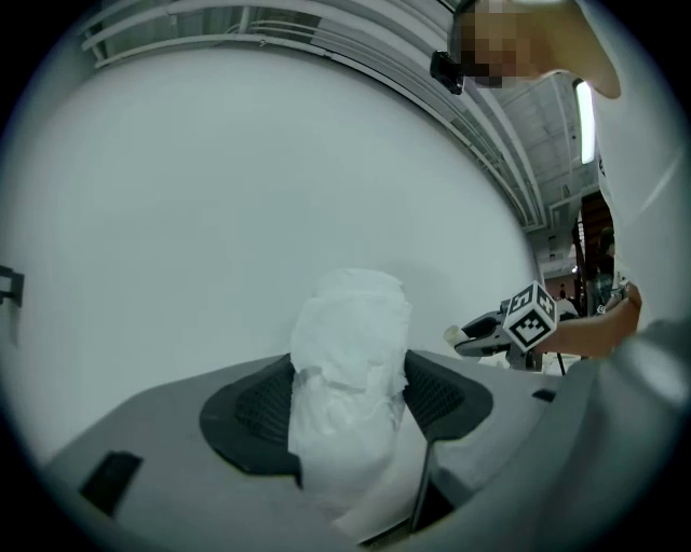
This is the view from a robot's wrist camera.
The straight-line distance between the point at (270, 136) and the roll at (351, 377) is 53.4 centimeters.
By my estimate, the roll at (351, 377) is 6.2 centimeters from the camera.
From the camera's viewpoint, the farther of the point at (199, 220) and the point at (353, 233) is the point at (353, 233).
The point at (316, 165) has a depth from the camera of 37.6 centimeters.
Seen from the camera, the point at (434, 203) lies at a depth of 58.2 centimeters.
The camera is separated from the point at (270, 136) by 33.3 centimeters.
